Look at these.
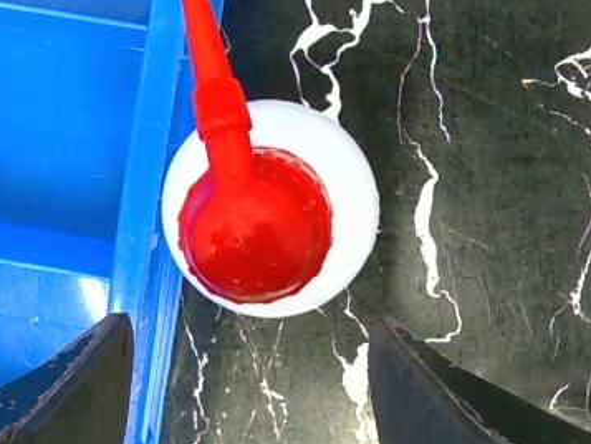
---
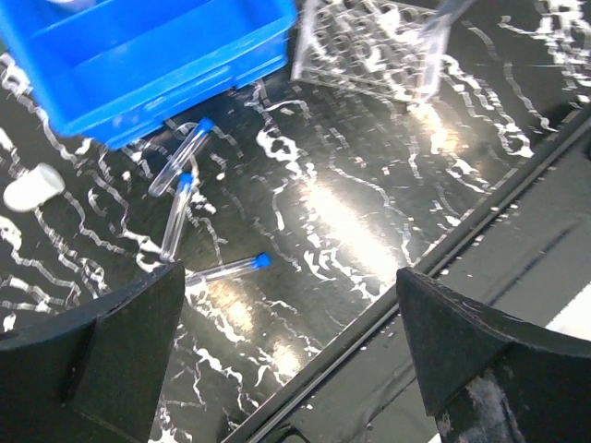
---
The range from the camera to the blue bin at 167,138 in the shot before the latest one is 184 mm.
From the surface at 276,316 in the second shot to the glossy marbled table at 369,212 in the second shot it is 139 mm.
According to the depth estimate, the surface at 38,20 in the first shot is 224 mm from the camera.
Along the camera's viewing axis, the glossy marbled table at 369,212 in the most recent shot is 362 mm out.
